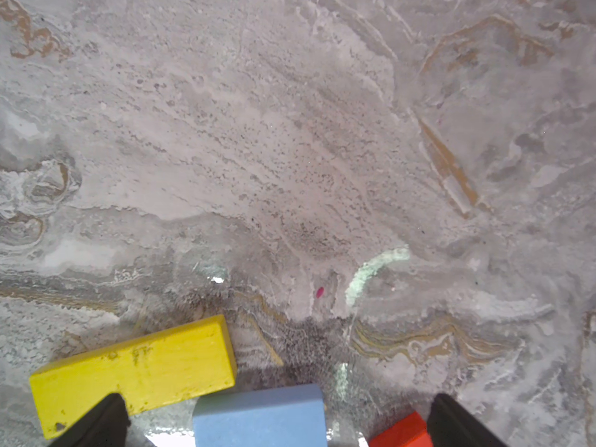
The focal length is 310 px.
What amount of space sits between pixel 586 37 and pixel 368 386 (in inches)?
7.75

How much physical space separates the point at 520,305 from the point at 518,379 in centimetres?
3.6

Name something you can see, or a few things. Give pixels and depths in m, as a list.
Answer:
- loose yellow block (134, 374): 0.133 m
- light blue block (260, 430): 0.139 m

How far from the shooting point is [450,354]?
0.538 ft

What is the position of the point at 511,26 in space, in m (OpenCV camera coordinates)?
(0.105, -0.091, 0.168)

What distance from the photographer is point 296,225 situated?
0.512ft

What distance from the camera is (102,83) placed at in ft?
0.482

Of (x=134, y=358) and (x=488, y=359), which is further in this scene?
(x=488, y=359)

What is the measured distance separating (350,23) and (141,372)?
0.601 feet

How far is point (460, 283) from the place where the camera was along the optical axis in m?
0.165

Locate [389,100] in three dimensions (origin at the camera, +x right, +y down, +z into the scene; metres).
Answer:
(0.045, -0.056, 0.161)

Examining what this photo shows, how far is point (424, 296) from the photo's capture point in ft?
0.534

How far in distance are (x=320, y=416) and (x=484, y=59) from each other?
0.590 feet

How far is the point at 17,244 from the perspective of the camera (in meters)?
0.142

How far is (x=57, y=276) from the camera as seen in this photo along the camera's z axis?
0.470 ft

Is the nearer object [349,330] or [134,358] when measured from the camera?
[134,358]

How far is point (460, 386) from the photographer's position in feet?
0.540
